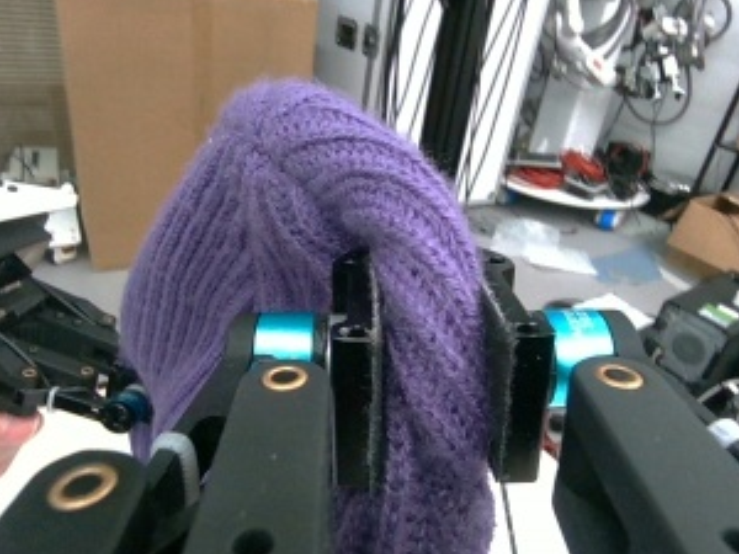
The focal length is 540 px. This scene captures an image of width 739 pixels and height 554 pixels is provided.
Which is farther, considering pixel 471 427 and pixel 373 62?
pixel 373 62

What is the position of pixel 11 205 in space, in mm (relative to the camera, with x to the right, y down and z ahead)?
(-157, -31, 230)

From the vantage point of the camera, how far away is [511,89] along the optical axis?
2135mm

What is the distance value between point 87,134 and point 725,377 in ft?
6.131

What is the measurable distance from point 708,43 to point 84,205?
2936 millimetres

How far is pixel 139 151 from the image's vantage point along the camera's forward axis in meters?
1.606

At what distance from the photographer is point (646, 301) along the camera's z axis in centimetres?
207.9

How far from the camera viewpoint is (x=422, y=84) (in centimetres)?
137.7

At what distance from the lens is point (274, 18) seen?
61.29 inches

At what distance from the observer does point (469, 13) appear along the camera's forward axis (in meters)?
1.106

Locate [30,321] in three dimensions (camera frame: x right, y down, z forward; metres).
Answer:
(-0.165, 0.022, 0.258)

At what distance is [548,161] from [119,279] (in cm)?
209.3

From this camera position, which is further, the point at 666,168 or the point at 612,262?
the point at 666,168

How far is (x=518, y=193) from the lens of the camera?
2.869 metres

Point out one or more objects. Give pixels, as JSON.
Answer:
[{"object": "crown", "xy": [333, 210]}]

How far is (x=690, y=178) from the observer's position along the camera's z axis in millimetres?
2894

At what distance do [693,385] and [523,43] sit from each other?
4.521 ft

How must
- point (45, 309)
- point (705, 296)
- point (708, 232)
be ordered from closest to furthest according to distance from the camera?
point (45, 309)
point (705, 296)
point (708, 232)
